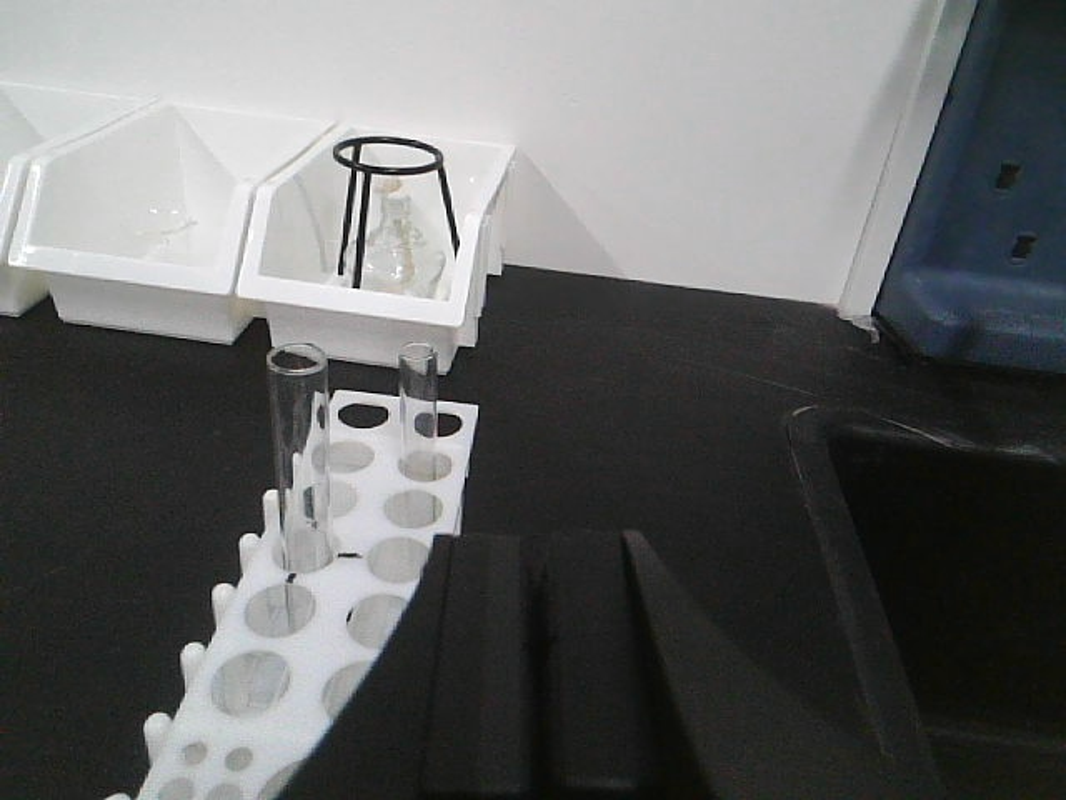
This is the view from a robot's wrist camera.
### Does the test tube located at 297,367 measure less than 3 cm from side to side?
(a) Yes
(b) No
(a) Yes

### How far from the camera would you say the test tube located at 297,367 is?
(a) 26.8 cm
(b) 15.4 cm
(a) 26.8 cm

